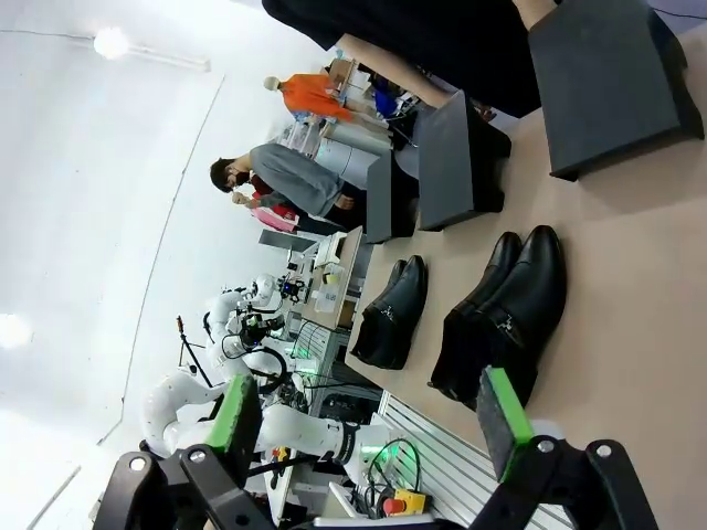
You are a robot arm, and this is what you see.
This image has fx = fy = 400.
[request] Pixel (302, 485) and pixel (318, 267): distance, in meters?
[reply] 1.426m
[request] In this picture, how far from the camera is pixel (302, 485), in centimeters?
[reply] 205.8cm
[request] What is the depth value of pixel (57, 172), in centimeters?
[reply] 441.6cm
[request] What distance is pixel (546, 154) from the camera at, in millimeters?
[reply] 595mm
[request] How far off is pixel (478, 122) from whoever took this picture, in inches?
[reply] 27.2in
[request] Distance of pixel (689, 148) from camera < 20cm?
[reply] no
